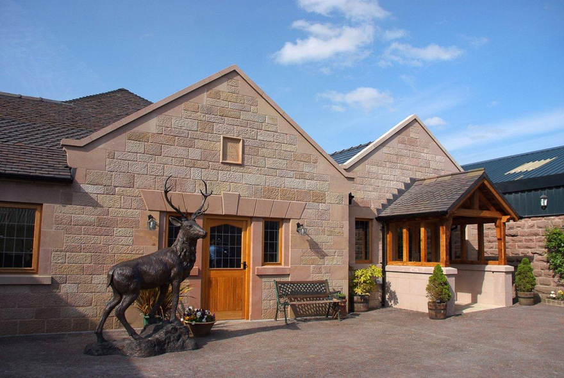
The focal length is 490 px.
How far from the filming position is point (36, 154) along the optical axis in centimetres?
1007

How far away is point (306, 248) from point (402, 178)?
205 inches

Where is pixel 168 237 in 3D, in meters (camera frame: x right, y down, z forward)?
(-2.54, 1.07, 10.95)

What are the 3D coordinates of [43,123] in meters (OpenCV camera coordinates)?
(-5.77, -1.58, 11.86)

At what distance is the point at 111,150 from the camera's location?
10.3m

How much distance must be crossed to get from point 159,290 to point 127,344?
1296mm

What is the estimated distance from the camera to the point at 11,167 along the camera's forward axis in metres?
9.34

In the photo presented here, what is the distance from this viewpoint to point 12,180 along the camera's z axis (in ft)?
30.7

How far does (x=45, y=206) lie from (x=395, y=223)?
9616 millimetres

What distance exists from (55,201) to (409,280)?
30.5 ft

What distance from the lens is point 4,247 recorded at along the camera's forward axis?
31.0ft

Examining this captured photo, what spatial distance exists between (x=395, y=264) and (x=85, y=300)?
8560 mm

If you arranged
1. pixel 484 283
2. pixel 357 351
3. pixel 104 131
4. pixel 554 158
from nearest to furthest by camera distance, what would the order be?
pixel 357 351
pixel 104 131
pixel 484 283
pixel 554 158

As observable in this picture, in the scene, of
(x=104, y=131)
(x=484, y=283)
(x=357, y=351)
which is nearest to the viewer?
(x=357, y=351)

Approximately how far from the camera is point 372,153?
15.4 metres

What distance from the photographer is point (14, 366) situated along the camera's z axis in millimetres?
7059

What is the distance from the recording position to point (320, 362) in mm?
7668

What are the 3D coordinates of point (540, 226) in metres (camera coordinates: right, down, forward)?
(7.88, 1.15, 14.97)

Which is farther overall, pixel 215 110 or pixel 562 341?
pixel 215 110

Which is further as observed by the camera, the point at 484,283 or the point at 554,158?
the point at 554,158

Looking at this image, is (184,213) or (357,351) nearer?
(357,351)

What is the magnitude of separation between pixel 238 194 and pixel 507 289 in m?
8.34

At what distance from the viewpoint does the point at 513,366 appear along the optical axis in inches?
300
